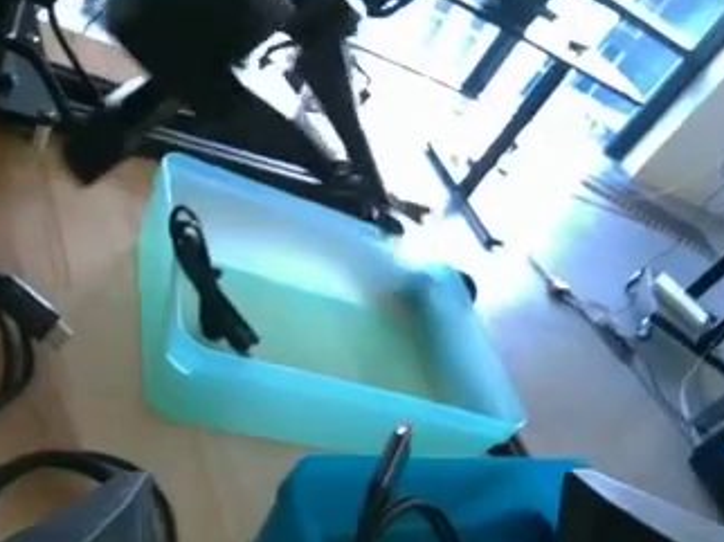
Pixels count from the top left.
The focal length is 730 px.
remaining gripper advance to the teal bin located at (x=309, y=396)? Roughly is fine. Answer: approx. 12 in
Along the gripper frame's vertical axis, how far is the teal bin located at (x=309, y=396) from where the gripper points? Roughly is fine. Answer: 4 in down
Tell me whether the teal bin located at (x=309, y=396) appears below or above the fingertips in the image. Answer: above
